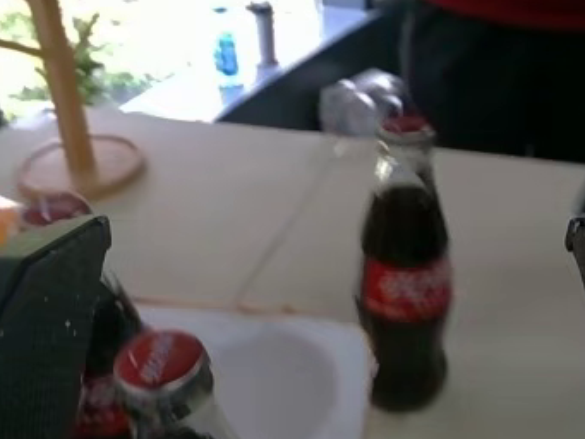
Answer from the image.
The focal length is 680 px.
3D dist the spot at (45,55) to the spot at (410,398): 46.6 cm
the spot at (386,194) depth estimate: 35.5 cm
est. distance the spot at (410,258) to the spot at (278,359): 8.8 cm
